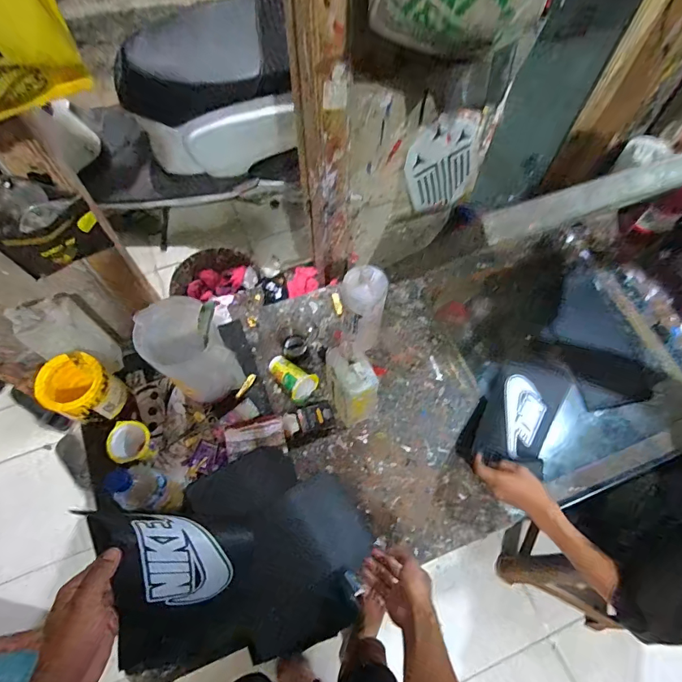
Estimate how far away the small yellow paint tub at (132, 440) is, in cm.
78.3
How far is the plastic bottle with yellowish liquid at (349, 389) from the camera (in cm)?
79.4
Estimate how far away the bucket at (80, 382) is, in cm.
77.0
